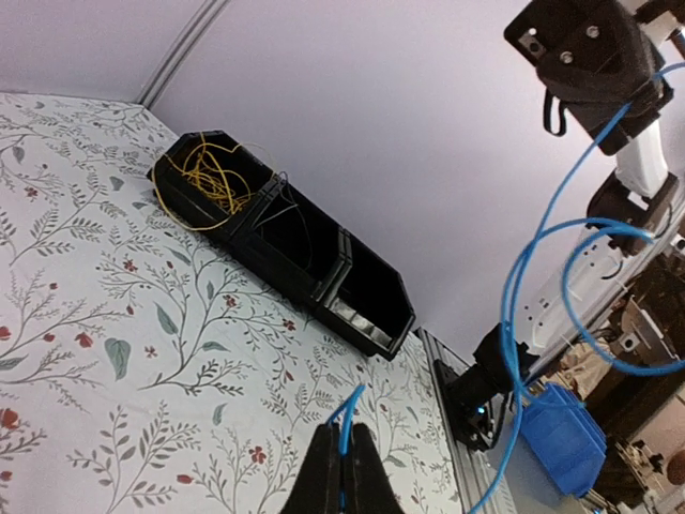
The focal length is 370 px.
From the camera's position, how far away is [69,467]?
0.402 ft

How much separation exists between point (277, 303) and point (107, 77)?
1.594 feet

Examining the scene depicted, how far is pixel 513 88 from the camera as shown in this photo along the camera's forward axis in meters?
0.588

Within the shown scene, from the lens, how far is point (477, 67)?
584 millimetres

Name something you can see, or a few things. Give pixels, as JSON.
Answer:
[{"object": "yellow cables", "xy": [209, 177]}, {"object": "blue cable", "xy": [514, 285]}]

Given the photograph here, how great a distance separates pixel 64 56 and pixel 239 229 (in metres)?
0.376

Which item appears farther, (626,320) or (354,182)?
(626,320)

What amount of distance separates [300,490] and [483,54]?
2.350 ft

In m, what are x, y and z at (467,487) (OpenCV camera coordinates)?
(0.151, 0.278, 0.353)

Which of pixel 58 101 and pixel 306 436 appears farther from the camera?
pixel 58 101

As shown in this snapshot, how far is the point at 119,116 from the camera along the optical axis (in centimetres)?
47.3

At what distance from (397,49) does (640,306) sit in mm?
823

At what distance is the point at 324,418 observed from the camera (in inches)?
11.91

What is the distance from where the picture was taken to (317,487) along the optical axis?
63 mm

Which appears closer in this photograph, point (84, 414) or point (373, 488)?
point (373, 488)

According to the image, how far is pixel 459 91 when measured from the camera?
0.600 metres

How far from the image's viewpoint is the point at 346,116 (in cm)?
62.8

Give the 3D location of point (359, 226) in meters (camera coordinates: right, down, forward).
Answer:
(0.036, -0.049, 0.683)
